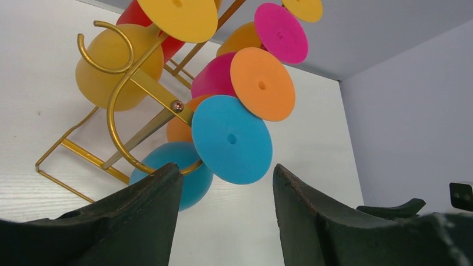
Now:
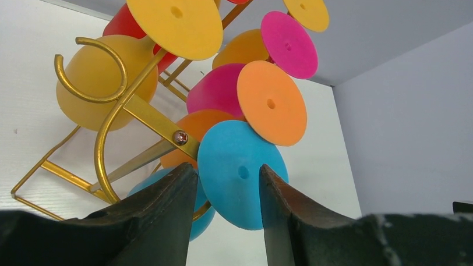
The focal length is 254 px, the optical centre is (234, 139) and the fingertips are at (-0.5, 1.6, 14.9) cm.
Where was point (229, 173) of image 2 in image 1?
[219, 138]
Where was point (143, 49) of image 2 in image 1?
[149, 35]
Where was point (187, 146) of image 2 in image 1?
[183, 114]
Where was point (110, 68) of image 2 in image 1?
[122, 52]
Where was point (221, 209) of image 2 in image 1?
[212, 165]
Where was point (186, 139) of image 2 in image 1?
[182, 108]
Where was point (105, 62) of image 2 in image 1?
[117, 47]
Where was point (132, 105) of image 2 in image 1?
[138, 77]
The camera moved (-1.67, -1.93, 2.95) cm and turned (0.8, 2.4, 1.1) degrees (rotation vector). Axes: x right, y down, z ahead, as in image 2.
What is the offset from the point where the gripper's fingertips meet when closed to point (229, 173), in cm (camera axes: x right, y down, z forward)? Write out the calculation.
In image 1: (219, 138)
Lens distortion: small
With the camera's turn undone = (219, 138) rotated by (-0.8, -2.4, -1.1) degrees = (208, 142)
Parallax in y = 142 - 173 = -31 px
Pixels from centre = 142 - 139 = 3 px
Depth = (focal length · move down - pixels from centre · move ahead) / parallax = (254 · (-1.93) - 3 · 2.95) / (-31) = (-490.22 - 8.85) / (-31) = -499.07 / (-31) = 16.1 cm
Right of the camera = (x - centre x) · depth / focal length = (229 - 234) · 16.1 / 254 = -0.3 cm
Down from the camera = (y - centre y) · depth / focal length = (173 - 139) · 16.1 / 254 = 2.2 cm
Offset = (right, down, depth) - fingertips = (-0.3, 2.2, 16.1) - (-0.5, 1.6, 14.9) = (0.2, 0.6, 1.2) cm
Between the fingers? maybe
